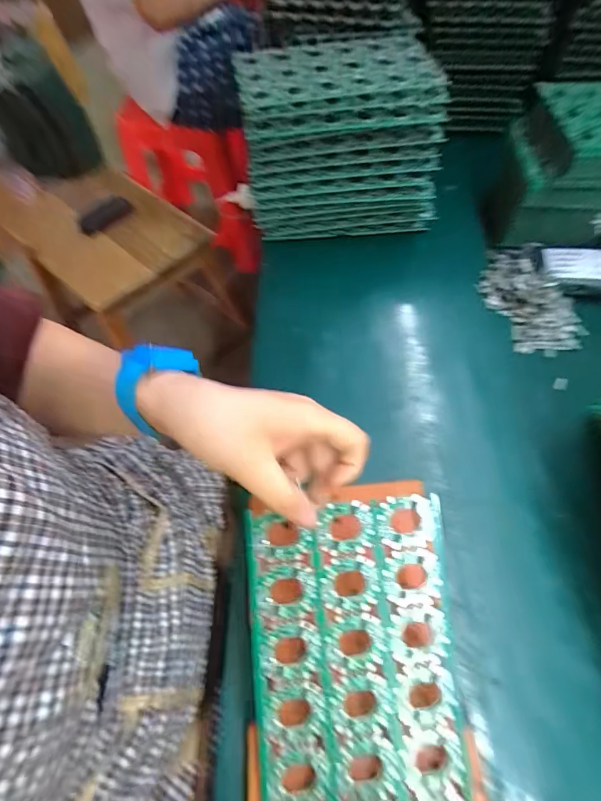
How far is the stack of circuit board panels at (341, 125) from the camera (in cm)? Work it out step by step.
Edge pixels: (245, 137), (445, 137)
Actual size ≈ 23.3 cm
Size in pixels = 445 - 245 = 200 px
Focal length ≈ 420 px
Depth = focal length × actual size / size in pixels = 420 × 23.3 / 200 = 48.9 cm
